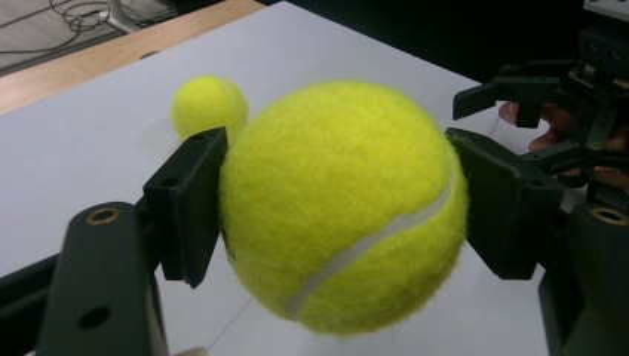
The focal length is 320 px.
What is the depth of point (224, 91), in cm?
27.1
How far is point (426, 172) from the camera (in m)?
0.061
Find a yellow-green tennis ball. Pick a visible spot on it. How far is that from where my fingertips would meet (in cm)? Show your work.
Where the fingertips would meet: at (328, 163), depth: about 10.8 cm
Yellow-green tennis ball: at (343, 190), depth: about 5.6 cm
Forward = object depth - fingertip depth = 5.6 - 10.8 = -5.2 cm
Right of the fingertips: about 0.0 cm
Down from the fingertips: about 0.7 cm
Distance = sqrt(forward^2 + right^2 + down^2) = sqrt((-5.2)^2 + 0.0^2 + 0.7^2) = 5.2 cm
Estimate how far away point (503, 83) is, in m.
0.277
